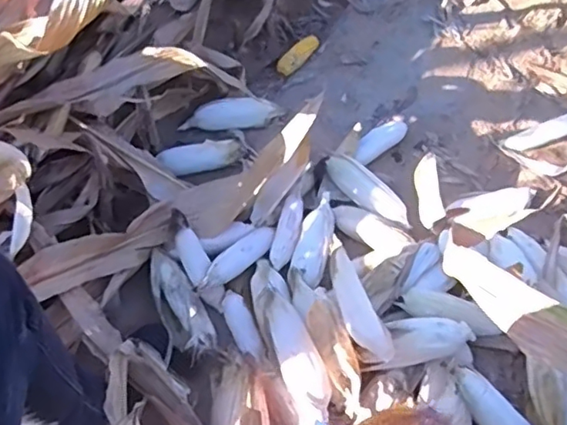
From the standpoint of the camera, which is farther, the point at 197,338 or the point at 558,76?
the point at 558,76

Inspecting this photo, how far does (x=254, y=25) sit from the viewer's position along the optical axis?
1329 mm

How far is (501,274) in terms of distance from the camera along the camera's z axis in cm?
76.5

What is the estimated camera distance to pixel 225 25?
1414 millimetres

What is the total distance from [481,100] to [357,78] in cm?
30.6

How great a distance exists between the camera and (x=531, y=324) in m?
0.752

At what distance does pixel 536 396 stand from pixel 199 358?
1.812 feet

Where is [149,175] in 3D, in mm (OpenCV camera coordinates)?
(-271, -74, 1138)

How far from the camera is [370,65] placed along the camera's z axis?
4.706 feet

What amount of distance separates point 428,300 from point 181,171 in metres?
0.587

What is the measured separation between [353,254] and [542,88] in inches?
27.94

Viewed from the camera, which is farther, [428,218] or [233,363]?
[428,218]

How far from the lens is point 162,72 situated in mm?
1060

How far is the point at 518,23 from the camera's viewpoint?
1.540 m

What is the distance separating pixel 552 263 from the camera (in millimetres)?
1014

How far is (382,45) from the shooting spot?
1478 millimetres

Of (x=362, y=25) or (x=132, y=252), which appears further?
(x=362, y=25)

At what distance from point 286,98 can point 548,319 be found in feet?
2.735

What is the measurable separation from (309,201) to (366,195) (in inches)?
4.77

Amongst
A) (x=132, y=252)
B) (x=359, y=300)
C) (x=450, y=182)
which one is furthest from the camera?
(x=450, y=182)

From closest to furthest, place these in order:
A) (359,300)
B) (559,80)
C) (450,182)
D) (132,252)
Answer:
1. (359,300)
2. (132,252)
3. (450,182)
4. (559,80)

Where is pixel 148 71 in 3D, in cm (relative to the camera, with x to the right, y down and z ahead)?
(-25.0, -26.0, 104.4)

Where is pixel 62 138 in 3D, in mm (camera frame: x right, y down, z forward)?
(-387, -130, 987)
